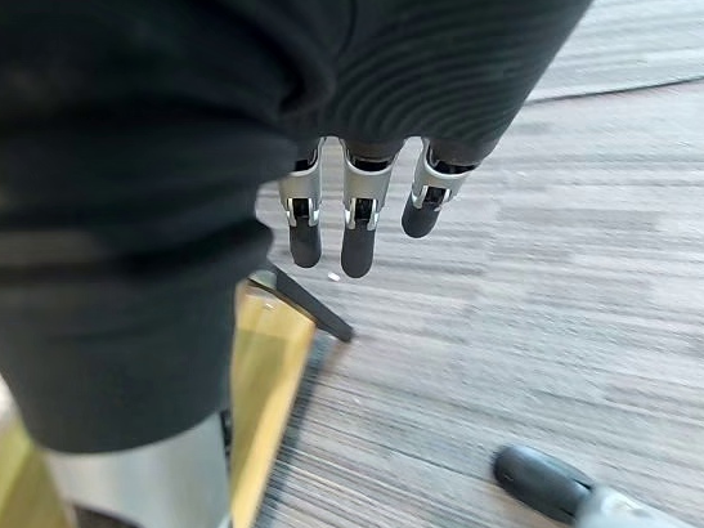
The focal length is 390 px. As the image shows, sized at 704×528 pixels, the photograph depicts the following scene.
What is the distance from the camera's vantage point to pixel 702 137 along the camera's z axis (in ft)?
1.97

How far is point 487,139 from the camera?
9.3cm

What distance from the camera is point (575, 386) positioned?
52.3cm

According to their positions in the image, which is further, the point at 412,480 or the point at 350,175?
the point at 412,480

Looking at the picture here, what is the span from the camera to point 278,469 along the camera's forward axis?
61.2cm

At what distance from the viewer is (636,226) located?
1.906ft

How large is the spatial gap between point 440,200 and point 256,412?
0.49 metres

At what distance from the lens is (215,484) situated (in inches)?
2.54

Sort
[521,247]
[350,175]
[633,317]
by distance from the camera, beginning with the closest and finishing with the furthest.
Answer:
[350,175] < [633,317] < [521,247]

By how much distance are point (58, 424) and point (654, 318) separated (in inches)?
25.35

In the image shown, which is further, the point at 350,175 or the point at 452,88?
the point at 350,175

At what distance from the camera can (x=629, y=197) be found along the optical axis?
0.60 metres

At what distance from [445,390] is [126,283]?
0.58 meters

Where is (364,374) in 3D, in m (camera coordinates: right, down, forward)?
(0.021, 0.179, 0.627)

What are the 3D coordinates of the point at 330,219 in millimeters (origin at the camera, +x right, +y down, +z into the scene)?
(-44, -89, 784)

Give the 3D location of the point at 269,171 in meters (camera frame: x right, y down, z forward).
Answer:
(-0.013, -0.014, 0.060)

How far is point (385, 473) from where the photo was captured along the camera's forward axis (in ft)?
1.83

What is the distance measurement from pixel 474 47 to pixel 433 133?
2.3 centimetres

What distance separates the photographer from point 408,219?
166 millimetres

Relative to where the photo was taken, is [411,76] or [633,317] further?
[633,317]

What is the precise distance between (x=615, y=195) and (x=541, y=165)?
11.8cm

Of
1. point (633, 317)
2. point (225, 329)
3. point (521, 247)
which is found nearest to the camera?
point (225, 329)

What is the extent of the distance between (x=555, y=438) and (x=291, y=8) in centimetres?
59.1
